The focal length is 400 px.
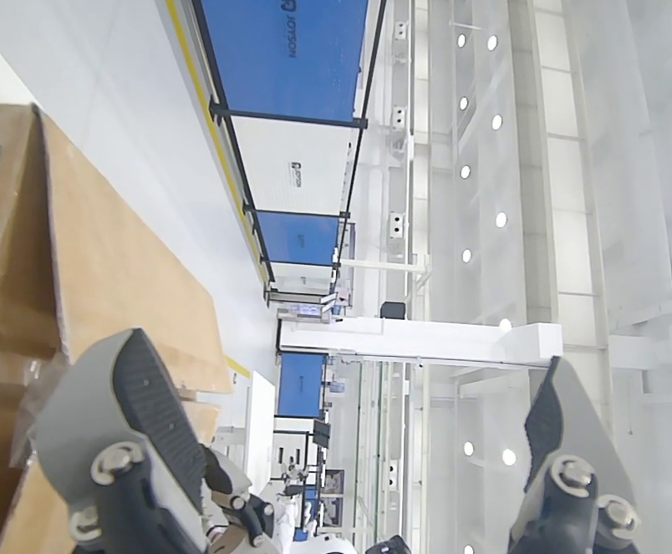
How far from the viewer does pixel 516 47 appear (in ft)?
20.39

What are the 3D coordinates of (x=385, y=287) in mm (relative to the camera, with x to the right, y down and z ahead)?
(877, 179, 7027)

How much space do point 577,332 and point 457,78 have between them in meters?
5.06

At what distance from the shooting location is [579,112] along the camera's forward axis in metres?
5.24

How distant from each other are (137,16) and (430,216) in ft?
19.12

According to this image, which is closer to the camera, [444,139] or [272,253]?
[272,253]

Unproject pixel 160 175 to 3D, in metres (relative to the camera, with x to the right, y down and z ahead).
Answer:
(-0.960, -0.550, 2.318)

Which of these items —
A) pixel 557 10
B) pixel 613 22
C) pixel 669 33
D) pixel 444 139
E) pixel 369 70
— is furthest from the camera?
pixel 444 139

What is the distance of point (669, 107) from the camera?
4.04 metres

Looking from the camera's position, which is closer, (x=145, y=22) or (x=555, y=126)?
(x=145, y=22)

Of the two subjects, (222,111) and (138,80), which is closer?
(138,80)

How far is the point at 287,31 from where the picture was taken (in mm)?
2629

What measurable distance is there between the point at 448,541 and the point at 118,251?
24.206ft

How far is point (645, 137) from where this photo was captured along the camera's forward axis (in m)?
4.28

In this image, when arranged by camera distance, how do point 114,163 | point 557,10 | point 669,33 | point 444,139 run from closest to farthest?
point 114,163, point 669,33, point 557,10, point 444,139

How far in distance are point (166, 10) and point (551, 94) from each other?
480.3 centimetres

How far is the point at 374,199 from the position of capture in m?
6.96

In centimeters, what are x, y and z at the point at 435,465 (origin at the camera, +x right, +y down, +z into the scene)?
(166.7, 311.6, 620.8)

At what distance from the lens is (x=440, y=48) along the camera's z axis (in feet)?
24.94

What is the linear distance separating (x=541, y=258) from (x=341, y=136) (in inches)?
135.16

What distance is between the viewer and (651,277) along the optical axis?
13.300ft

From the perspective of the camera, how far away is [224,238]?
3.84 meters

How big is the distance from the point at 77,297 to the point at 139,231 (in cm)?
10.9
